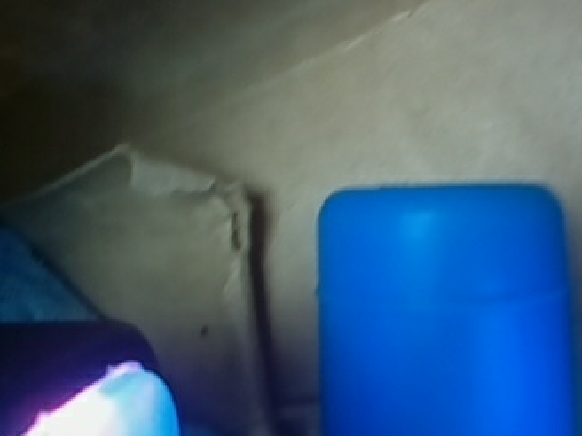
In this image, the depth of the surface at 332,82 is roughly 11 centimeters.
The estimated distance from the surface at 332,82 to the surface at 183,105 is 3 centimeters.
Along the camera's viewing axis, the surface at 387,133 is 10 centimeters out.
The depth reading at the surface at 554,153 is 9 centimeters.
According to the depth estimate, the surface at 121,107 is 12 centimeters from the camera.
